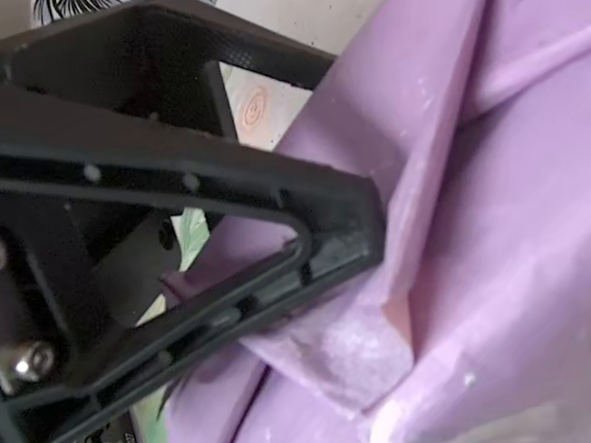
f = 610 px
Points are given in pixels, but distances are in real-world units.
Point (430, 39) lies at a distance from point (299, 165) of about 3.1 centimeters.
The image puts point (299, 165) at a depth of 10.6 centimeters.
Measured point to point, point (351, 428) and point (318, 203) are 3.5 centimeters apart.
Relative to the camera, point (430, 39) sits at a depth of 10.4 centimeters.
